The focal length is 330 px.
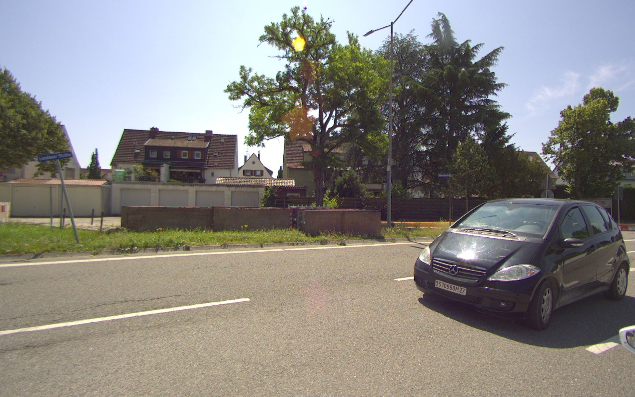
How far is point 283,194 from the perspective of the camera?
24.3m

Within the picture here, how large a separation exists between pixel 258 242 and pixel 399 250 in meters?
4.07

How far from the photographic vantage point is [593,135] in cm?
2531

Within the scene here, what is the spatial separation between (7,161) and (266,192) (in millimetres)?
14143

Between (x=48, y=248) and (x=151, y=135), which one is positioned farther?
(x=151, y=135)

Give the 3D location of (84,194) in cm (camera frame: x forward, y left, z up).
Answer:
(2484, 1797, 45)

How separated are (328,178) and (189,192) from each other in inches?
821

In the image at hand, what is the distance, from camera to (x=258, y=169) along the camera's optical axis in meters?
75.4

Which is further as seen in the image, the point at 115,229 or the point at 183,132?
the point at 183,132

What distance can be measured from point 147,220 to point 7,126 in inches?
471

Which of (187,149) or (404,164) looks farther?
(187,149)

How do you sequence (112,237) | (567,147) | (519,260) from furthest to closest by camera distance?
(567,147) > (112,237) > (519,260)

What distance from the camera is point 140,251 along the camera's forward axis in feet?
25.9

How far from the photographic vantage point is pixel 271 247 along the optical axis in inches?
350

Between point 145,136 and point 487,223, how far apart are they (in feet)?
173

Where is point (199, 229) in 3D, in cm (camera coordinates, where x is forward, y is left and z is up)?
(992, 367, -85)

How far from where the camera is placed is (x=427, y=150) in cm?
3141

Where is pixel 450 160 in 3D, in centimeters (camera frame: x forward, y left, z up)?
(2549, -1020, 306)

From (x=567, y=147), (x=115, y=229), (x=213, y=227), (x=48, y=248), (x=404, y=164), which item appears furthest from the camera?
(x=404, y=164)

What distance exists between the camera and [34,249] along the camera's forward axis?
24.1 feet

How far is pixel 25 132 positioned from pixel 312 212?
16.2 meters

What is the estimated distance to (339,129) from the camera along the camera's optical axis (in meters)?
20.1

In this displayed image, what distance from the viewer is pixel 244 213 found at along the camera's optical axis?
12.5 metres
